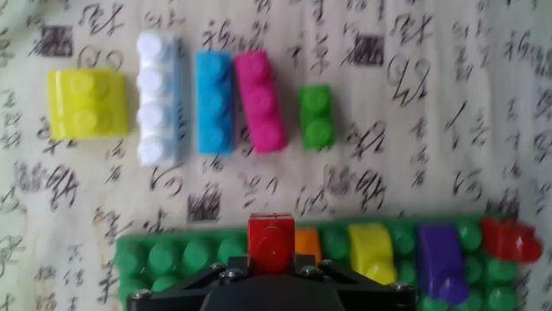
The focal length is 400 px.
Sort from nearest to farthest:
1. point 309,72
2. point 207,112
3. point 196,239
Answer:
point 207,112
point 196,239
point 309,72

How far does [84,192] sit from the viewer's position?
15.52 inches

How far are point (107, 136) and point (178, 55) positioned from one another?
0.10m

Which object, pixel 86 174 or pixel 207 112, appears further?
pixel 86 174

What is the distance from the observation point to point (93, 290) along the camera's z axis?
0.40 meters

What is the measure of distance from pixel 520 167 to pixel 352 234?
0.20m

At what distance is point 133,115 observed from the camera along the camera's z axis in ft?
1.29

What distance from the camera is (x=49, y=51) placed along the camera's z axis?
1.264 feet

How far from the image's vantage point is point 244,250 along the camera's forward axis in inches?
14.36

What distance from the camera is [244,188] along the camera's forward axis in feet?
1.31

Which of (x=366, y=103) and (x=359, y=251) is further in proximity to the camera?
(x=366, y=103)

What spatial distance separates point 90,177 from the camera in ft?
1.29

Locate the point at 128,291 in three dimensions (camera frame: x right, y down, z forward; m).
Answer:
(-0.133, 0.122, 0.363)

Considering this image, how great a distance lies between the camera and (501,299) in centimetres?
37.1

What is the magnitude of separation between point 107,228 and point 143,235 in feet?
0.12

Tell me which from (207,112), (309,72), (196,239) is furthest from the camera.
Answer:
(309,72)

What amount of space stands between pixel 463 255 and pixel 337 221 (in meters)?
0.12

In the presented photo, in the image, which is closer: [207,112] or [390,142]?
[207,112]

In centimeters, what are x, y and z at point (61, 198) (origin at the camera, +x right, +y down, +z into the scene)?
(-21.1, 4.2, 39.4)

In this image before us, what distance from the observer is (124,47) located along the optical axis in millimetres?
388

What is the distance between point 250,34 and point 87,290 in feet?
0.99

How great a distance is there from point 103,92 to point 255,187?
165 mm

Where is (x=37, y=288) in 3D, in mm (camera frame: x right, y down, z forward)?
(-236, 131, 398)
